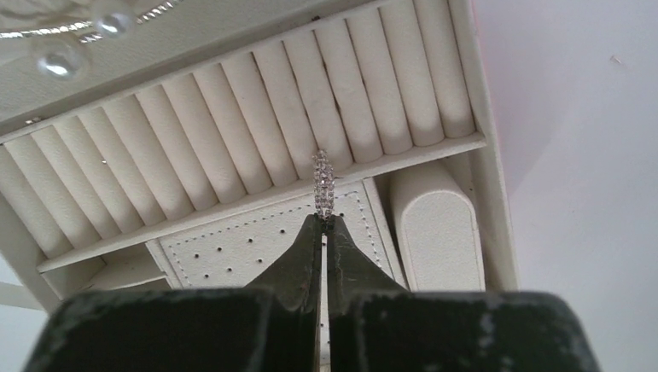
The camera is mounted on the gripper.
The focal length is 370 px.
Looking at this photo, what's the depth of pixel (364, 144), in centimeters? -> 16.0
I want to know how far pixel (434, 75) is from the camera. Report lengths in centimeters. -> 14.8
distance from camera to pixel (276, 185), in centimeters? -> 17.0
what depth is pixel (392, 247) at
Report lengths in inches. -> 6.6
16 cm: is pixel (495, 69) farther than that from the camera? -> Yep.
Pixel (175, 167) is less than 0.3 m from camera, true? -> Yep.
